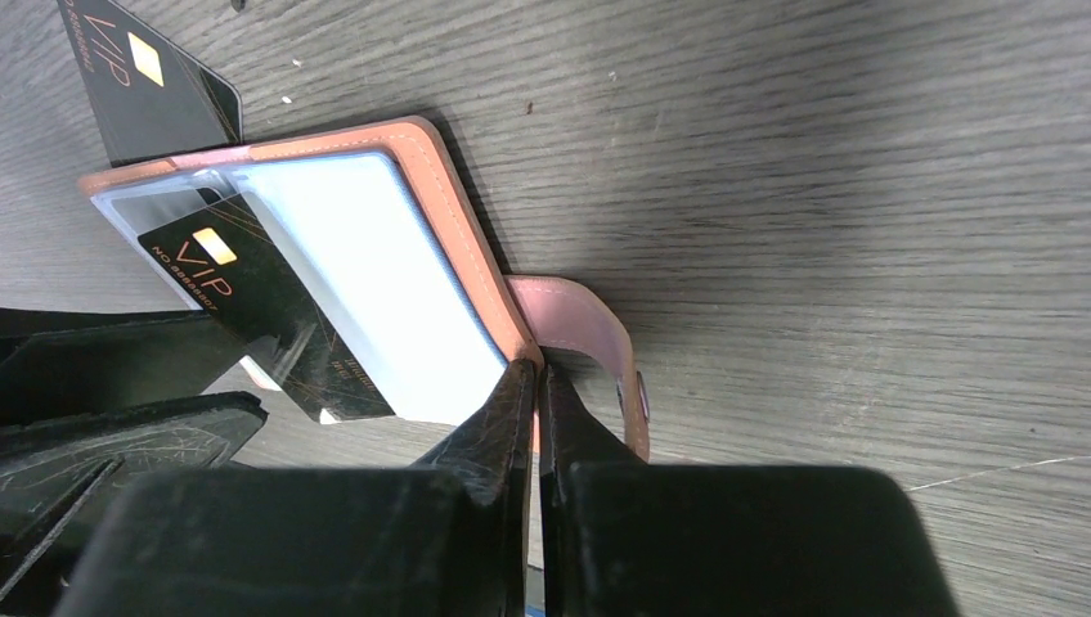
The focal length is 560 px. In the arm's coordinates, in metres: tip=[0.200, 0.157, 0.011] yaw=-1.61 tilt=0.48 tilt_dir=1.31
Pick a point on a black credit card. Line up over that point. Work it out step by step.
Black credit card: pixel (165, 103)
Spot straight below the gripper: (541, 367)
Error right in the image ≈ -0.108 m
Error up in the image ≈ 0.054 m
Image right, in the arm's axes = (cos(yaw), sin(yaw)) = (cos(-1.61), sin(-1.61)) = (-0.039, -0.999)
Image up, in the arm's axes = (-sin(yaw), cos(yaw)) = (0.999, -0.039)
Move = error right · image right + error up · image up = -0.108 · (-0.039, -0.999) + 0.054 · (0.999, -0.039) = (0.058, 0.106) m
Goal = tip + move = (0.200, 0.157) + (0.058, 0.106) = (0.258, 0.263) m
Length of the move = √(0.058² + 0.106²) = 0.121 m
Lined up to begin with (within 0.02 m)? 0.121 ≥ 0.02, so no
